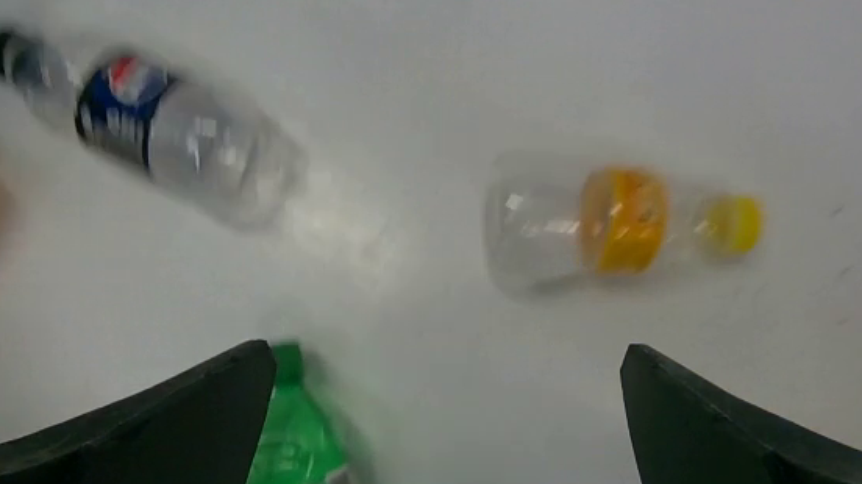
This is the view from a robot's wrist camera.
What's the lateral misalignment of the orange label at (611, 228) relative to the jaws? No need to be exact. Reply in plain English. It comes to 0.08 m to the right.
